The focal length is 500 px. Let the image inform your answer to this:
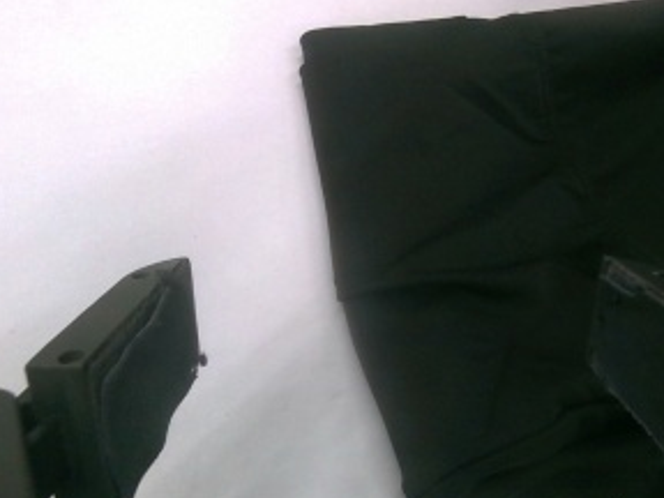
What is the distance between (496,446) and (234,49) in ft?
0.633

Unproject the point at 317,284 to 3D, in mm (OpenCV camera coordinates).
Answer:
(-5, 12, 173)

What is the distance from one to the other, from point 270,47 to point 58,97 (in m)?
0.092

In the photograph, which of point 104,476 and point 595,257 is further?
point 595,257

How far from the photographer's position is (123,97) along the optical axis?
0.205 meters

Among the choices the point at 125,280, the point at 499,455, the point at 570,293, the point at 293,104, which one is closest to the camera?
the point at 125,280

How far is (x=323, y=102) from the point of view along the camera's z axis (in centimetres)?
21.3

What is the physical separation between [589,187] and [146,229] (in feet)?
0.557

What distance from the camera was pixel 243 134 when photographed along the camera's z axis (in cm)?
20.2

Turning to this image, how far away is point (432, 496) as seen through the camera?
0.460 feet

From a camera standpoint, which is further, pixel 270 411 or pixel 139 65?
pixel 139 65

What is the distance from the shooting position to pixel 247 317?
164mm

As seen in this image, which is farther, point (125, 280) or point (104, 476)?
point (125, 280)

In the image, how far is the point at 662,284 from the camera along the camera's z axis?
3.04 inches

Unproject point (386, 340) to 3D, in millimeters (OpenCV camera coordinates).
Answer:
(18, 30, 163)

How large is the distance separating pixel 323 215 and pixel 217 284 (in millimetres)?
47

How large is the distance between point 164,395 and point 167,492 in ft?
0.226

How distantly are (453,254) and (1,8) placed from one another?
0.224 metres

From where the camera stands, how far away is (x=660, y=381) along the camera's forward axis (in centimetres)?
7.3

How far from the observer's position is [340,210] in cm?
18.8

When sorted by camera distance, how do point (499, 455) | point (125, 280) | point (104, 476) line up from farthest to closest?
point (499, 455), point (125, 280), point (104, 476)

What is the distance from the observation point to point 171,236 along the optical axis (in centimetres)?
17.6

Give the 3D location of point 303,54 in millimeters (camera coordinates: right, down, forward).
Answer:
(-13, -88, 227)
